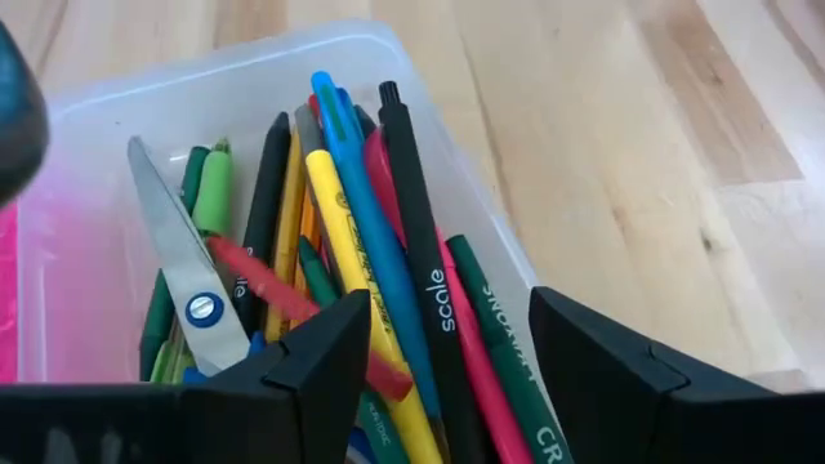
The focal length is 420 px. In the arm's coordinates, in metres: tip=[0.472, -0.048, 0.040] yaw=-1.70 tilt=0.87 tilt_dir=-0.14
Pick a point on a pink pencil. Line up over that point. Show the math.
Pink pencil: at (496, 418)
Where the gripper would land: (451, 318)
Error right in the picture ≈ 0.012 m
Error up in the picture ≈ -0.025 m
Picture right, in the arm's axes = (cos(yaw), sin(yaw)) = (cos(-1.70), sin(-1.70)) = (-0.129, -0.992)
Picture up, in the arm's axes = (-sin(yaw), cos(yaw)) = (0.992, -0.129)
Move = error right * picture right + error up * picture up = 0.012 * (-0.129, -0.992) + (-0.025) * (0.992, -0.129) = (-0.026, -0.009) m
Target = tip + move = (0.472, -0.048) + (-0.026, -0.009) = (0.446, -0.057) m
Distance to move = sqrt((-0.026)^2 + (-0.009)^2) = 0.028 m
Lined up to begin with (within 0.02 m)? 0.028 >= 0.02, so no
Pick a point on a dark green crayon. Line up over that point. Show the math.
Dark green crayon: at (499, 343)
Where the gripper would land: (451, 318)
Error right in the picture ≈ 0.015 m
Error up in the picture ≈ -0.004 m
Picture right, in the arm's axes = (cos(yaw), sin(yaw)) = (cos(-1.70), sin(-1.70)) = (-0.129, -0.992)
Picture up, in the arm's axes = (-sin(yaw), cos(yaw)) = (0.992, -0.129)
Move = error right * picture right + error up * picture up = 0.015 * (-0.129, -0.992) + (-0.004) * (0.992, -0.129) = (-0.006, -0.014) m
Target = tip + move = (0.472, -0.048) + (-0.006, -0.014) = (0.466, -0.062) m
Distance to move = sqrt((-0.006)^2 + (-0.014)^2) = 0.015 m
Lined up to begin with (within 0.02 m)? 0.015 < 0.02, so yes
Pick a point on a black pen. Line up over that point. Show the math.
Black pen: at (468, 437)
Where the gripper would land: (451, 318)
Error right in the picture ≈ 0.004 m
Error up in the picture ≈ -0.030 m
Picture right, in the arm's axes = (cos(yaw), sin(yaw)) = (cos(-1.70), sin(-1.70)) = (-0.129, -0.992)
Picture up, in the arm's axes = (-sin(yaw), cos(yaw)) = (0.992, -0.129)
Move = error right * picture right + error up * picture up = 0.004 * (-0.129, -0.992) + (-0.030) * (0.992, -0.129) = (-0.030, 0.000) m
Target = tip + move = (0.472, -0.048) + (-0.030, 0.000) = (0.442, -0.048) m
Distance to move = sqrt((-0.030)^2 + 0.000^2) = 0.030 m
Lined up to begin with (within 0.02 m)? 0.030 >= 0.02, so no
